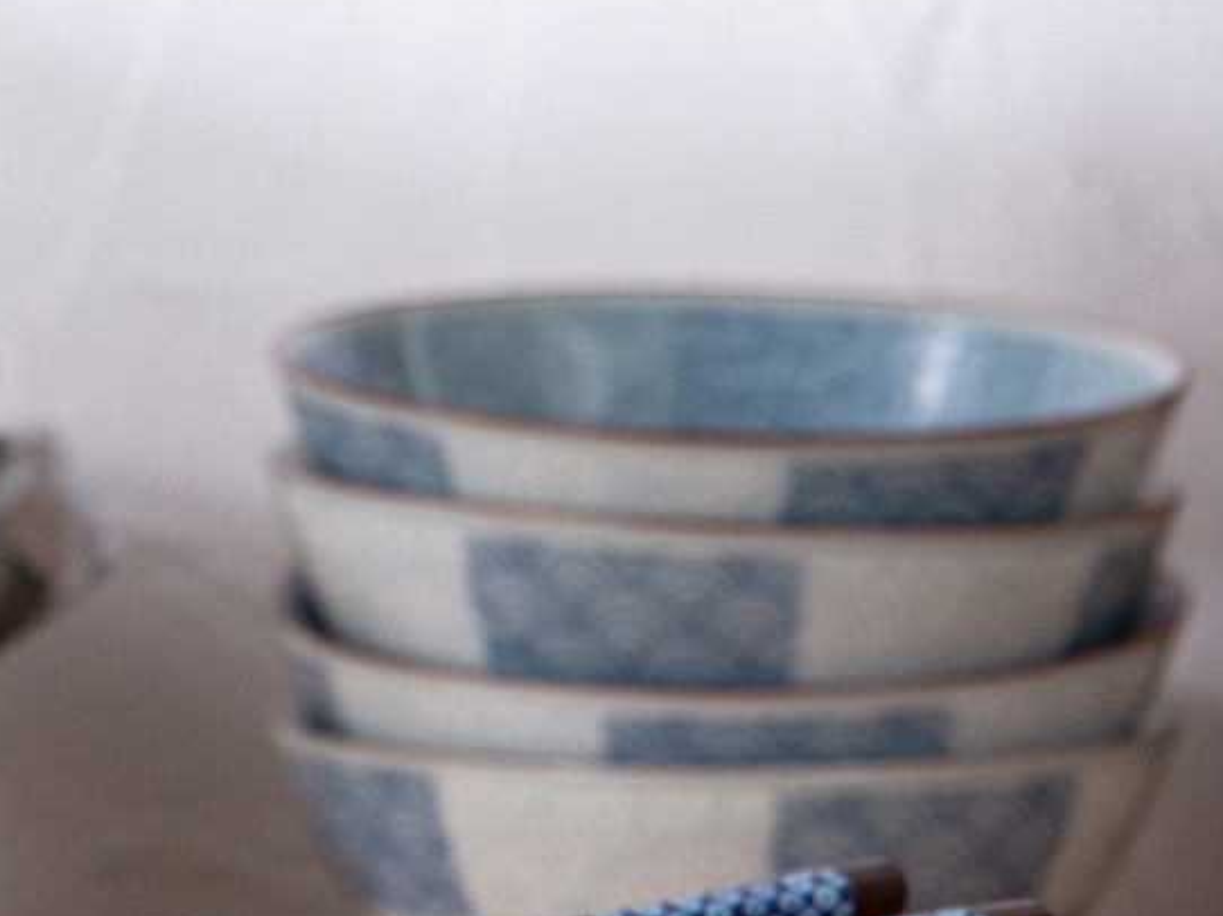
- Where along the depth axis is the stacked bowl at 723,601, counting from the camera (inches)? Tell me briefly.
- The stacked bowl at 723,601 has a depth from the camera of 27.8 inches.
